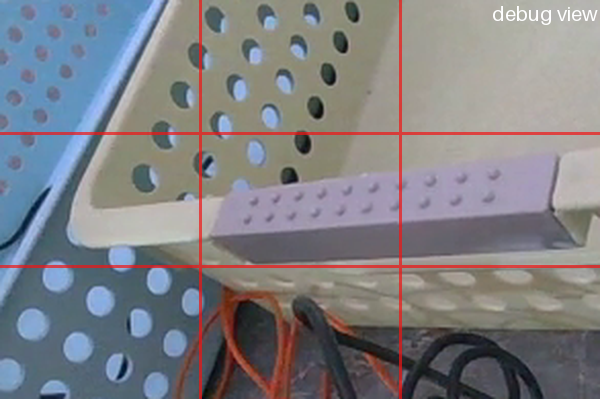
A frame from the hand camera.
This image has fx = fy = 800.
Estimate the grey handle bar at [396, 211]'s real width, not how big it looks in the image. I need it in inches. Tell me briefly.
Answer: That'd be about 0.7 inches.
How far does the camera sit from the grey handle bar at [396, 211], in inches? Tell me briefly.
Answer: The grey handle bar at [396, 211] sits about 5.5 inches away.
